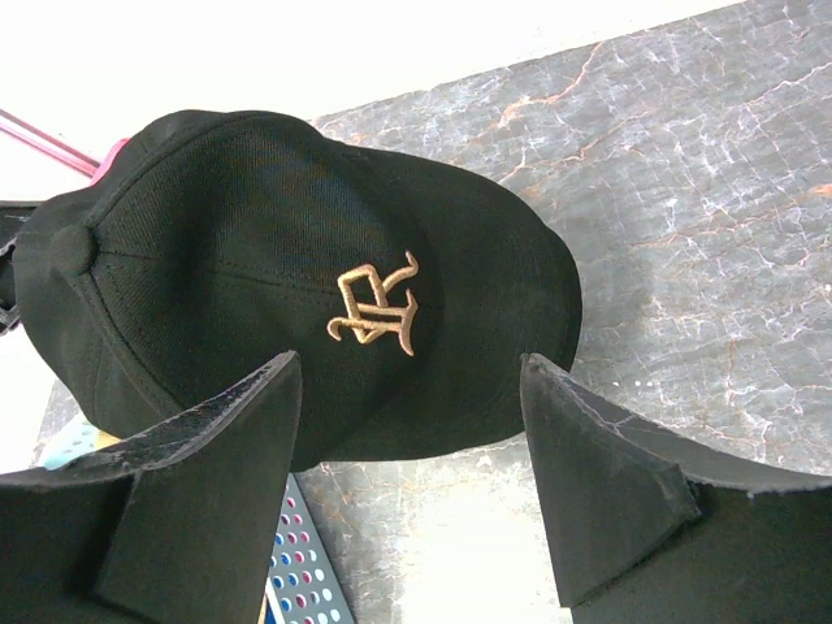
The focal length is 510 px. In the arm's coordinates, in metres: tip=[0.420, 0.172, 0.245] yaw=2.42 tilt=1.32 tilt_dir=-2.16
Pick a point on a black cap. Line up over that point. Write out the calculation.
Black cap: pixel (238, 239)
Spot straight below the gripper: (570, 456)
Error right in the image ≈ -0.065 m
Error up in the image ≈ 0.056 m
Image right, in the arm's axes = (cos(yaw), sin(yaw)) = (cos(2.42), sin(2.42)) = (-0.751, 0.661)
Image up, in the arm's axes = (-sin(yaw), cos(yaw)) = (-0.661, -0.751)
Move = error right × image right + error up × image up = -0.065 × (-0.751, 0.661) + 0.056 × (-0.661, -0.751) = (0.012, -0.085) m
Goal = tip + move = (0.420, 0.172) + (0.012, -0.085) = (0.432, 0.087) m
Length of the move = √(0.012² + (-0.085)²) = 0.086 m
Lined up already (within 0.02 m)? 0.086 ≥ 0.02, so no
